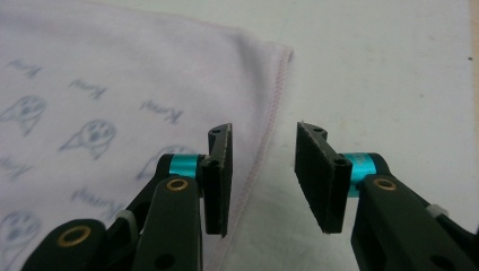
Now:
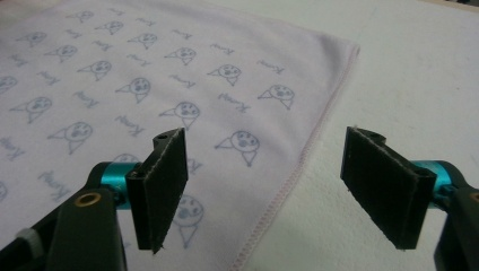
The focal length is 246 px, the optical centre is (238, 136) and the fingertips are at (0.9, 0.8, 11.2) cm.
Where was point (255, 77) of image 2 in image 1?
[138, 138]
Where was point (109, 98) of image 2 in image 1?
out of view
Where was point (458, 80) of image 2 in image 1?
[421, 81]
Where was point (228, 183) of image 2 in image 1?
out of view
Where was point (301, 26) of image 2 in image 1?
[208, 23]
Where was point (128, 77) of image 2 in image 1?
out of view
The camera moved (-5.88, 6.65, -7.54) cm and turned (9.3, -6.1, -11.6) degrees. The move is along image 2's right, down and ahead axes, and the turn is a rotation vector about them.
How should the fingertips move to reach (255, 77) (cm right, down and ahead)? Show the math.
Same point in image 1: (138, 138)
Lens distortion: small
With the camera's turn undone = (138, 138) rotated by (-9.3, 6.1, 11.6) degrees = (164, 160)
Parallax in x = 164 - 255 = -91 px
Pixels from centre = 164 - 238 = -74 px
Depth = (focal length * move right - pixels from centre * move ahead) / parallax = (246 * (-5.88) - (-74) * (-7.54)) / (-91) = (-1446.48 - 557.96) / (-91) = -2004.44 / (-91) = 22.0 cm
Right of the camera = (x - centre x) * depth / focal length = (255 - 238) * 22.0 / 246 = 1.5 cm
Down from the camera = (y - centre y) * depth / focal length = (77 - 136) * 22.0 / 246 = -5.3 cm
From the fingertips = (right, down, depth) - fingertips = (1.5, -5.3, 22.0) - (0.9, 0.8, 11.2) = (0.6, -6.1, 10.8) cm
Would closing now pinch that exact spot? no
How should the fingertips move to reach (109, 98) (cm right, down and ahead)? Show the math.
Same point in image 1: out of view, so can't triangulate
Depth ~ 20.5 cm
Right of the camera ~ -10.9 cm
Down from the camera ~ -3.1 cm
From the fingertips = (right, down, depth) - fingertips = (-10.9, -3.1, 20.5) - (0.9, 0.8, 11.2) = (-11.8, -3.9, 9.3) cm
Would closing now pinch that exact spot? no
